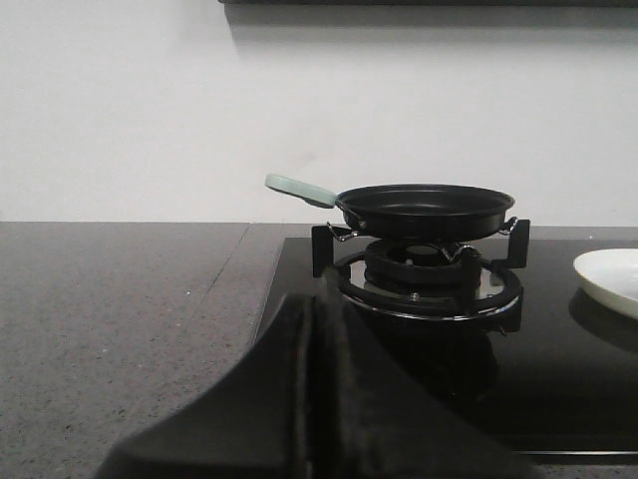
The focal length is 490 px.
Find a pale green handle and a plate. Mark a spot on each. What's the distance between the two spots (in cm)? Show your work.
Pale green handle: pixel (315, 195), depth ≈ 40.3 cm
Plate: pixel (608, 271), depth ≈ 49.5 cm
Difference across the image ≈ 30.2 cm
Depth difference = 49.5 - 40.3 = 9.2 cm
Distance = sqrt(difference across the image^2 + depth difference^2) = sqrt(30.2^2 + 9.2^2) = 31.6 cm
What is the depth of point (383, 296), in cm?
41.8
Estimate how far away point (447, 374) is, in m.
0.326
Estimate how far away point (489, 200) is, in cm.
48.2
